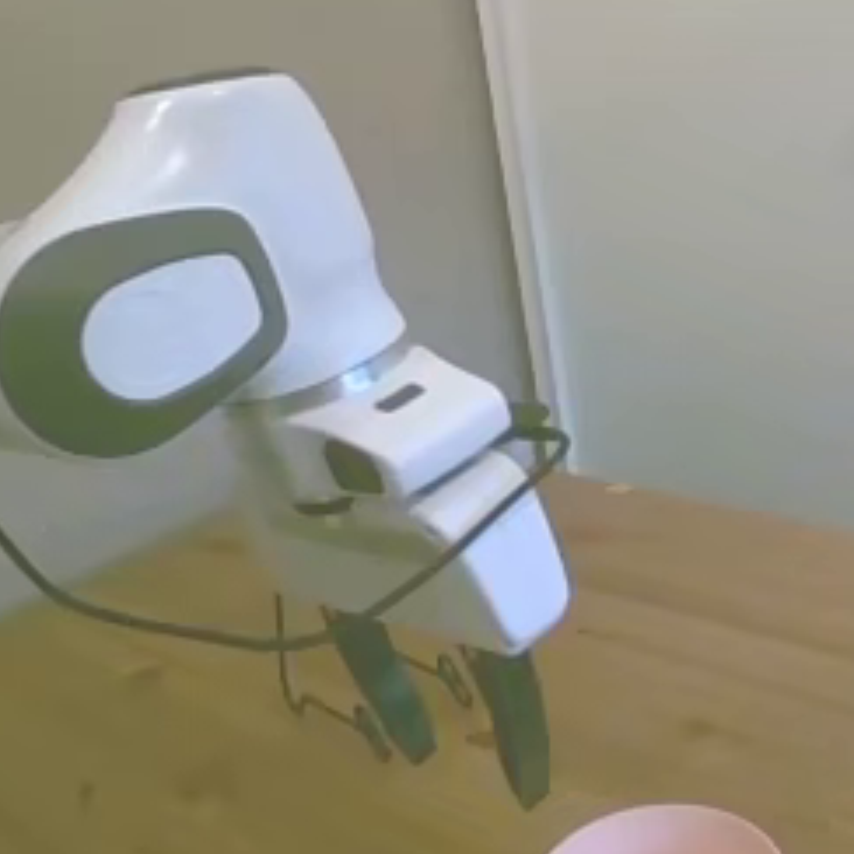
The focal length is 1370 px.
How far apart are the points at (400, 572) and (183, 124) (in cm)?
21.0
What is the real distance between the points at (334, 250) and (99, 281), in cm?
10.4
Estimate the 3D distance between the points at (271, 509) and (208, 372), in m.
0.173
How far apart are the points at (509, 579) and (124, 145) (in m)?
0.227
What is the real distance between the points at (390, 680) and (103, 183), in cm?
29.3
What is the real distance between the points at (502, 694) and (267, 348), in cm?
18.9
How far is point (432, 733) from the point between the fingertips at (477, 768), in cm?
4.1
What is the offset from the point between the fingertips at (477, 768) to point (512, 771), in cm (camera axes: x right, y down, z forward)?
2.0, -1.5, -4.7
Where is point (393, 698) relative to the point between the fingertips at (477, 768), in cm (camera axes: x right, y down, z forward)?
-4.3, -2.9, 1.6
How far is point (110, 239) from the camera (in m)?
0.493
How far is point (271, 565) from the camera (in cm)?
68.3
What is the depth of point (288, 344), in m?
0.555
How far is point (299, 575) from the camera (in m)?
0.666
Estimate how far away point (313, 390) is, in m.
0.564
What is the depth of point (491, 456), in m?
0.564
